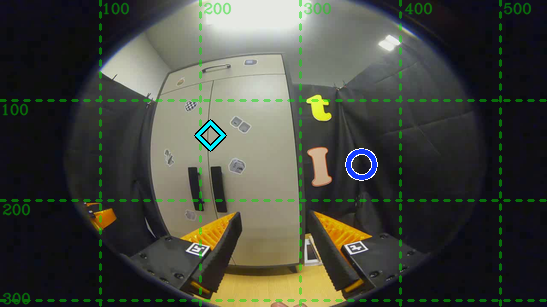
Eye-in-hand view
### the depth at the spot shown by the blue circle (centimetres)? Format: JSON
{"answer_cm": 85.4}

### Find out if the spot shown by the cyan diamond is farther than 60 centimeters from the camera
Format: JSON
{"answer": false}

